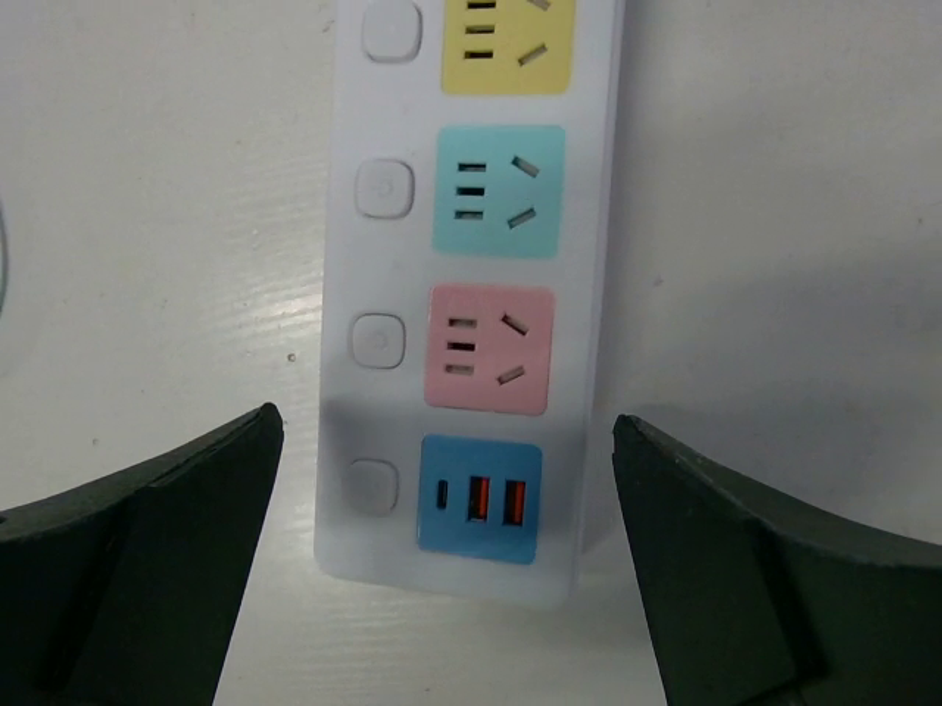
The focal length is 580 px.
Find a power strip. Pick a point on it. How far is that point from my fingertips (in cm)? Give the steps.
Where the fingertips would meet: at (445, 425), depth ≈ 14.9 cm
Power strip: at (476, 103), depth ≈ 14.9 cm
Ahead = object depth − fingertip depth = 14.9 − 14.9 = 0.0 cm
Right of the fingertips ≈ 0.8 cm
Down from the fingertips ≈ -8.3 cm
Straight-line distance = √(ahead² + right² + down²) = √(0.0² + 0.8² + (-8.3)²) = 8.3 cm
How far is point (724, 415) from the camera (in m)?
0.17
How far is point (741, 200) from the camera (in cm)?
16.9
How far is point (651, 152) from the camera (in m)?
0.17
